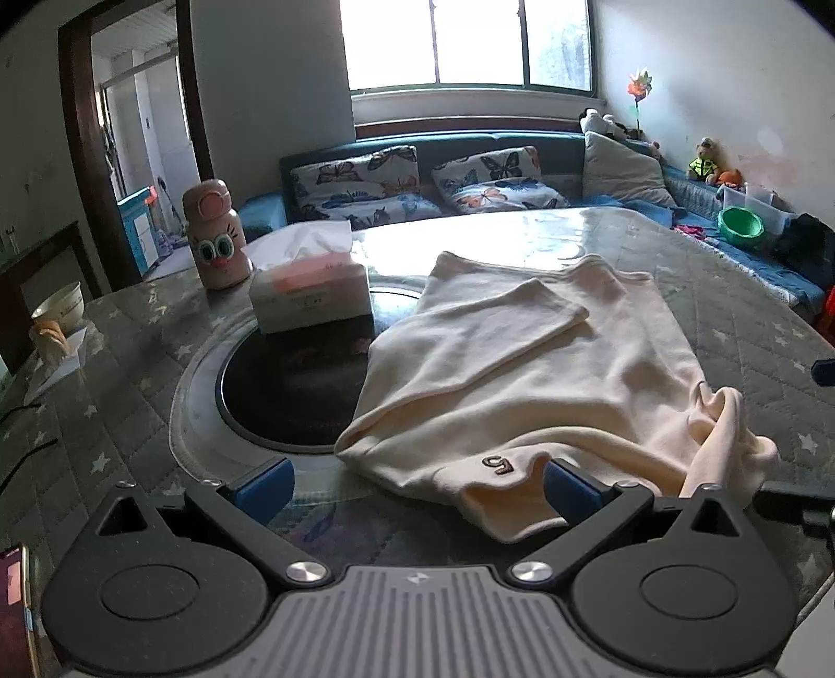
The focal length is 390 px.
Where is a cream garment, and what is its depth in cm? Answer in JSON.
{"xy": [528, 368], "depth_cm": 30.1}
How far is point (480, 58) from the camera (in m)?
2.143
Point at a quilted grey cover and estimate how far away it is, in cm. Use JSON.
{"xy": [108, 410], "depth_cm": 30.2}
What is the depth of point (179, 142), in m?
2.919
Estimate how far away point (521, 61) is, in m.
2.187
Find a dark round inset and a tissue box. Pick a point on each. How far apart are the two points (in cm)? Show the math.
Dark round inset: at (285, 389), depth ≈ 31.6 cm
Tissue box: at (288, 298), depth ≈ 36.9 cm
Difference across the image ≈ 9.0 cm
Depth difference = 36.9 - 31.6 = 5.3 cm
Total distance = √(difference across the image² + depth difference²) = √(9.0² + 5.3²) = 10.4 cm
